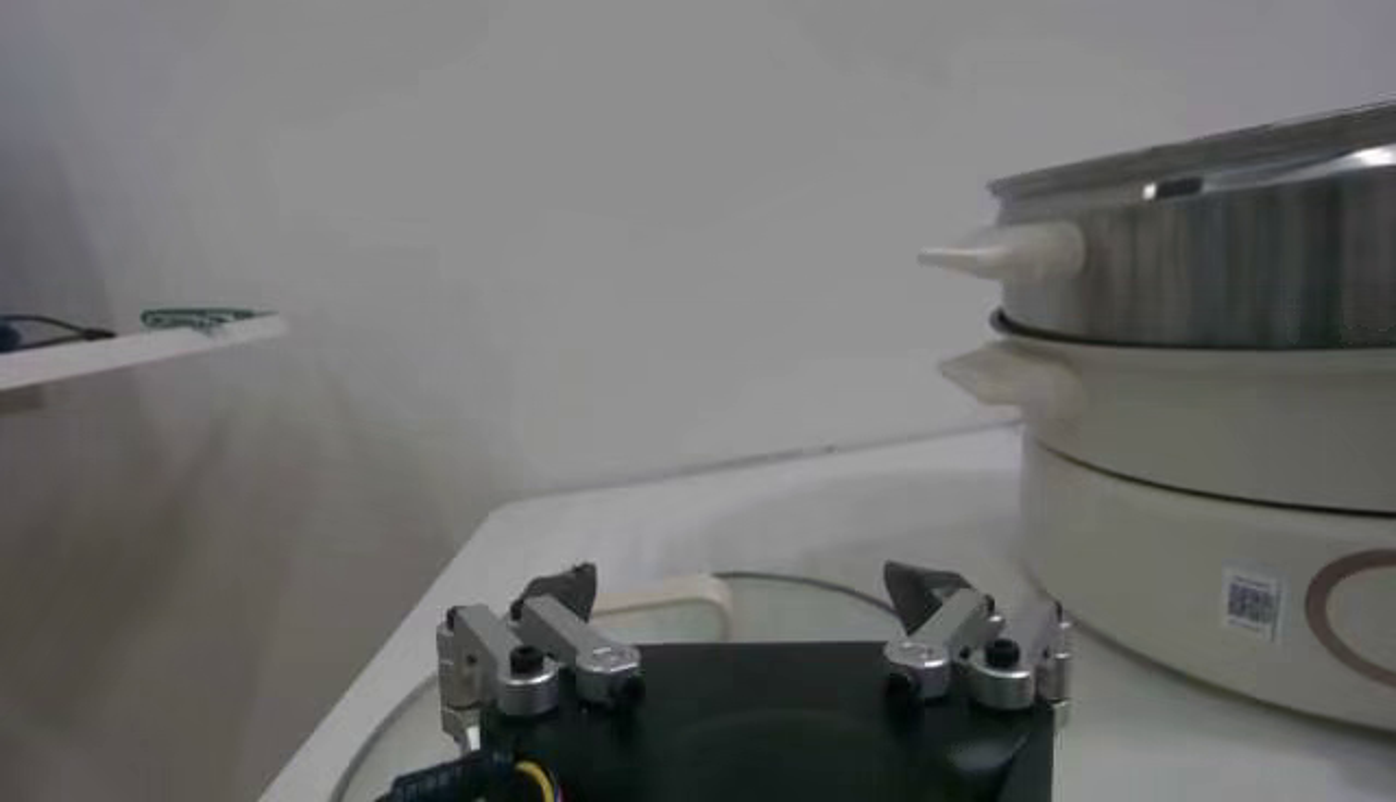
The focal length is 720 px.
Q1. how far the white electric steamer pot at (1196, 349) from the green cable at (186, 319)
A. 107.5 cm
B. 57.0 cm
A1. B. 57.0 cm

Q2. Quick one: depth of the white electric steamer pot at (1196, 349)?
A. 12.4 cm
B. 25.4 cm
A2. B. 25.4 cm

